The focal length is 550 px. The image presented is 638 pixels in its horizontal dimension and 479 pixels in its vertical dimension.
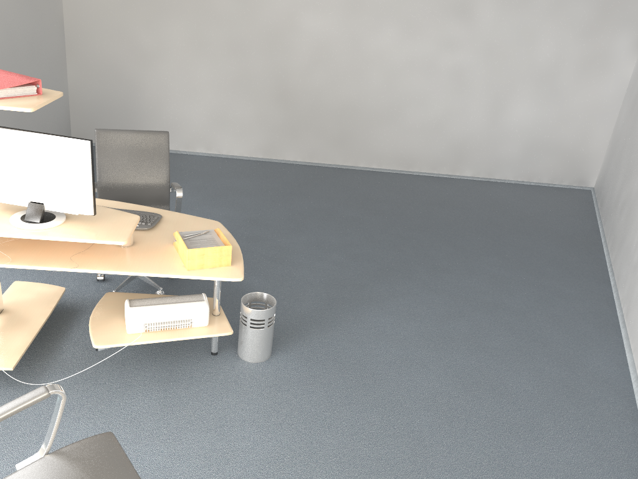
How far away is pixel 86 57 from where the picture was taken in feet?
21.3

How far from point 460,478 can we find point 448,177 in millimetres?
5289

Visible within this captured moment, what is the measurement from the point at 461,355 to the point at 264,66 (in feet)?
14.7

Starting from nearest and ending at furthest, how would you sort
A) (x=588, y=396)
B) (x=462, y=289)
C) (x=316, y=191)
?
(x=588, y=396), (x=462, y=289), (x=316, y=191)

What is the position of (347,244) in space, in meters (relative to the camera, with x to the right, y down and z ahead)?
(0.26, 0.05, 5.04)

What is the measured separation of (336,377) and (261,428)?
0.62 metres

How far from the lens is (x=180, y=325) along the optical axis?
303 centimetres

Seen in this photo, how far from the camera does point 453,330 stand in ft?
12.8

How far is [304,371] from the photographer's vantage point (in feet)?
10.8

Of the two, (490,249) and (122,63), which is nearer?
(490,249)

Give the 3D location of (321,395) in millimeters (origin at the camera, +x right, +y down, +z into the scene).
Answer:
(16, 875, 3111)

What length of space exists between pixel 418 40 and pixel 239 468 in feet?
18.5

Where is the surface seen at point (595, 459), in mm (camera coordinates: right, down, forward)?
(1454, 1153, 2900)

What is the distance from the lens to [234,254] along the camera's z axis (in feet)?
9.68

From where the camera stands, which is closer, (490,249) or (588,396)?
(588,396)

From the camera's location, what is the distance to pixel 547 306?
440cm

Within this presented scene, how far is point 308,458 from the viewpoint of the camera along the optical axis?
2.68 metres

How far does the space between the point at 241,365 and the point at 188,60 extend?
4530mm

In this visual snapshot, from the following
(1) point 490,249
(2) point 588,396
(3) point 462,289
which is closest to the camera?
(2) point 588,396

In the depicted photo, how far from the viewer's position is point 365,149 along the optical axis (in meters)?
7.24

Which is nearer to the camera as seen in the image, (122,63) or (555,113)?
(122,63)

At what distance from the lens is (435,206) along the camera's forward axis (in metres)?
6.29

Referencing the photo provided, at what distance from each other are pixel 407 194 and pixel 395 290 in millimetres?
2465
